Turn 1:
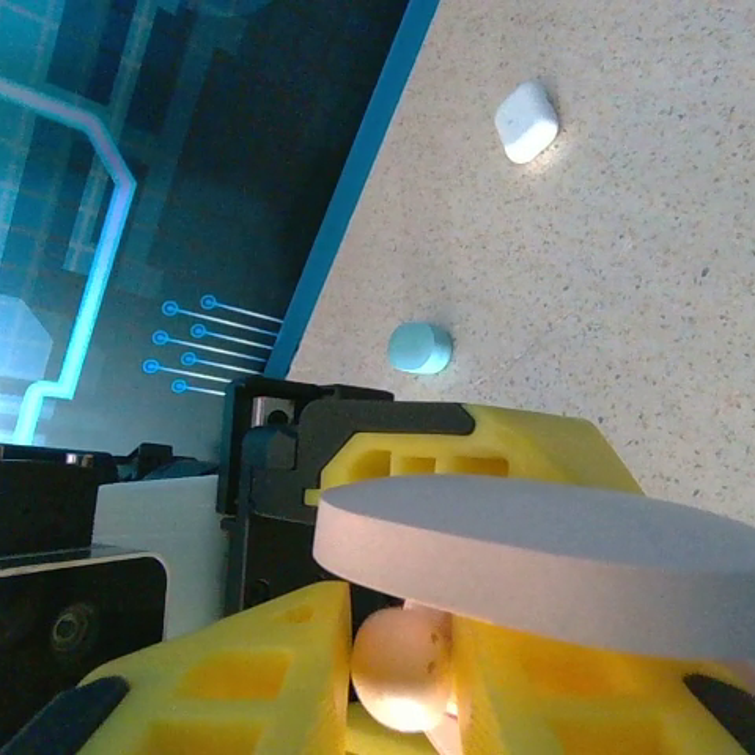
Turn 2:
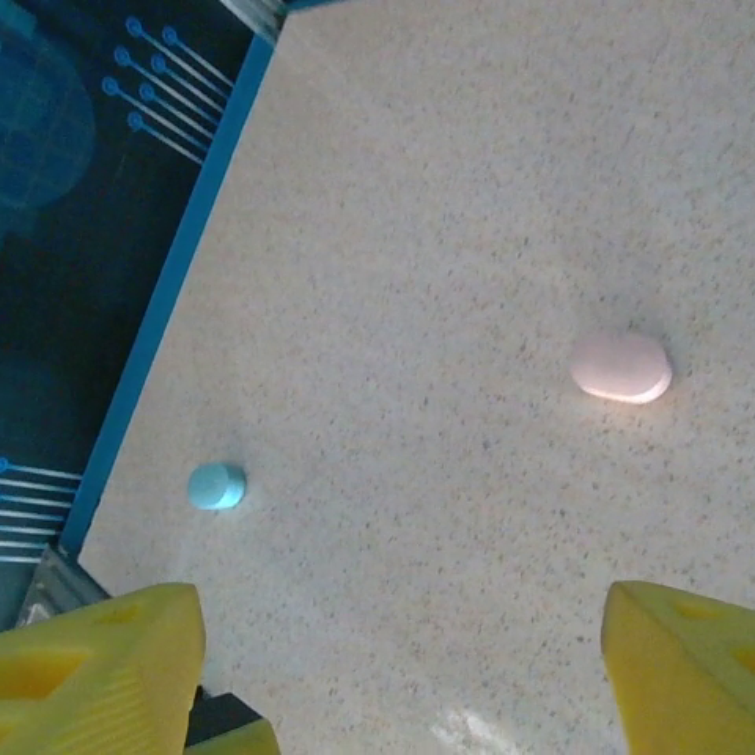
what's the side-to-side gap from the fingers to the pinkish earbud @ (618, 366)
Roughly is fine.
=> Right 5 inches
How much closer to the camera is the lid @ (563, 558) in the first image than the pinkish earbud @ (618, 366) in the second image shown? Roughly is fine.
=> 12 inches
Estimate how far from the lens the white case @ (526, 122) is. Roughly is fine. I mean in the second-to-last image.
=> 18 inches
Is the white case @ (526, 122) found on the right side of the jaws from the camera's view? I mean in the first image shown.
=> Yes
